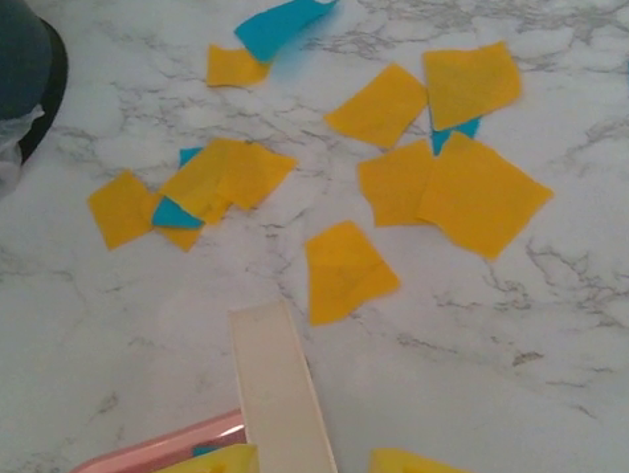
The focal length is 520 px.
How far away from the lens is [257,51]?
0.388 metres

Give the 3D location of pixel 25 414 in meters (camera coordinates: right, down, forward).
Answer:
(-0.169, 0.104, 0.295)

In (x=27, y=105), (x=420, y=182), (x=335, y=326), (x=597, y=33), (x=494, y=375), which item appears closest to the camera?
(x=494, y=375)

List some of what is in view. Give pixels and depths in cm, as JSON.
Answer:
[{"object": "paper scraps", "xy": [470, 194], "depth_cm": 29.8}]

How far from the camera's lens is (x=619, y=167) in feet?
0.935

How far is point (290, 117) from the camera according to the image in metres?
0.355

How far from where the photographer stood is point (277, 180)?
0.332 meters

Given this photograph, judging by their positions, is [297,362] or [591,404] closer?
[297,362]

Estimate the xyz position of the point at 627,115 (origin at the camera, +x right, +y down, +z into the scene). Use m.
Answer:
(0.177, -0.068, 0.299)

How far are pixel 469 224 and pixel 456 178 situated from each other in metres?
0.031

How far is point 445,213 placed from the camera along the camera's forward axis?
0.295 meters

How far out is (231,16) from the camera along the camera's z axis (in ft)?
1.371

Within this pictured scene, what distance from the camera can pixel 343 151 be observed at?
0.332m

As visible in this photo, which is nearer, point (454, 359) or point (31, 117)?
point (454, 359)

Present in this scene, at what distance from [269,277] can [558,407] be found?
163mm

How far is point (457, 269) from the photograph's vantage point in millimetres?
278

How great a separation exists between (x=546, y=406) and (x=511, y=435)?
2.1 cm

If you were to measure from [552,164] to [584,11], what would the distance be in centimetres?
11.9
